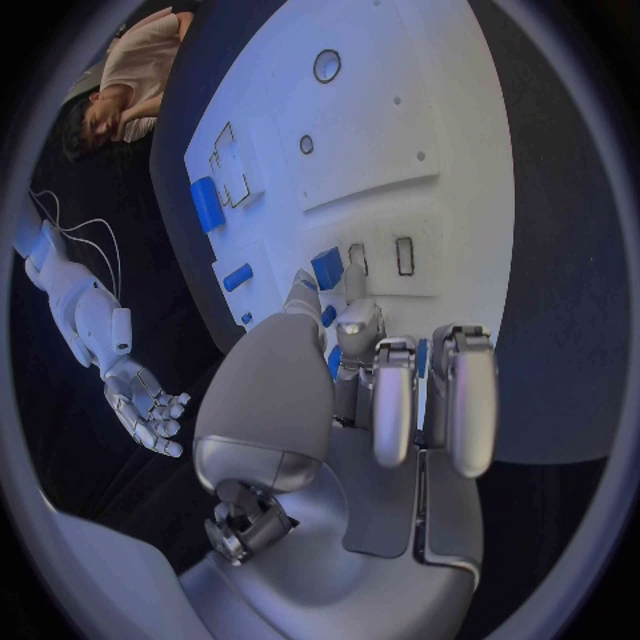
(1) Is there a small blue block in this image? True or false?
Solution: true
